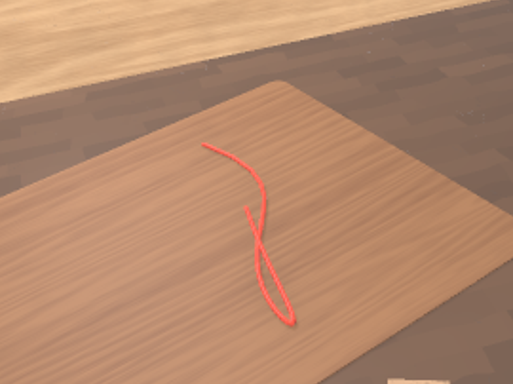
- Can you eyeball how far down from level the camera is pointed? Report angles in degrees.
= 36
